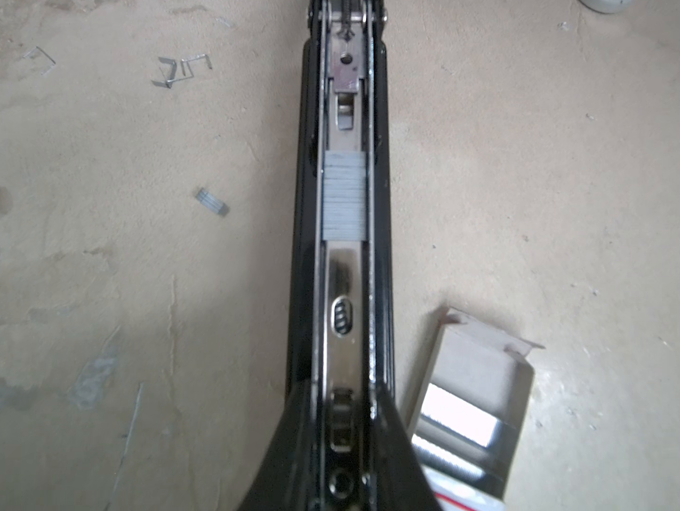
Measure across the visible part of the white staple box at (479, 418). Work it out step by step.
Actual size ≈ 4.3 cm
Opposite edges: (413, 401), (522, 429)
Size in the image = √((522 - 413)² + (429 - 401)²) = 113 px
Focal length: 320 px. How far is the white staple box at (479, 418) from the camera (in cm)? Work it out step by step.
Distance = focal length × actual size / size in the image = 320 × 4.3 / 113 = 12.2 cm
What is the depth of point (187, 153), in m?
0.147
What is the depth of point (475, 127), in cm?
16.3
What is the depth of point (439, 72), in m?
0.169
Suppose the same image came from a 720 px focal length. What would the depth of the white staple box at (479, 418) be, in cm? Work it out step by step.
Distance = focal length × actual size / size in the image = 720 × 4.3 / 113 = 27.4 cm
